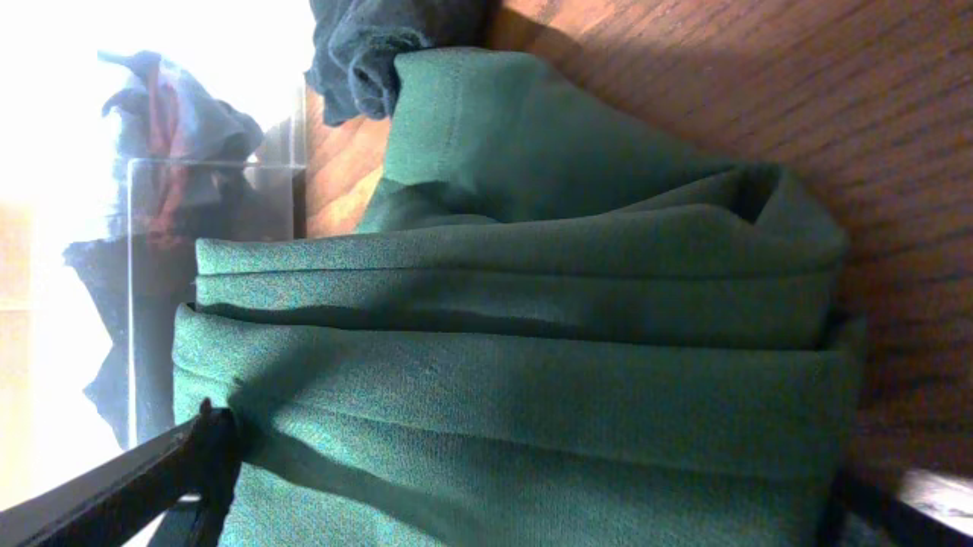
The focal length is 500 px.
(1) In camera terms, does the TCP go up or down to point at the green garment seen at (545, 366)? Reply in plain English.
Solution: As shown by the wrist cam, the gripper reaches the green garment seen at (545, 366) in aim by moving up.
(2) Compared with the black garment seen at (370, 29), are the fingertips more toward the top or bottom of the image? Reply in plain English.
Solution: The fingertips are closer to the bottom edge than the black garment seen at (370, 29).
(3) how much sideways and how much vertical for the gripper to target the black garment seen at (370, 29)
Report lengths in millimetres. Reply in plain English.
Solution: Getting the TCP in line with the black garment seen at (370, 29) takes 33 millimetres to the left and 76 millimetres up.
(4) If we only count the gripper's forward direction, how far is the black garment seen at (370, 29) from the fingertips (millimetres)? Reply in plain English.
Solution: To be level with the black garment seen at (370, 29), the gripper must still advance 88 millimetres.
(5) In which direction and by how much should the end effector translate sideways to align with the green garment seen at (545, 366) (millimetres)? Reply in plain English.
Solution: The arm's lateral step to align the jaws with the green garment seen at (545, 366) is 9 millimetres to the right.
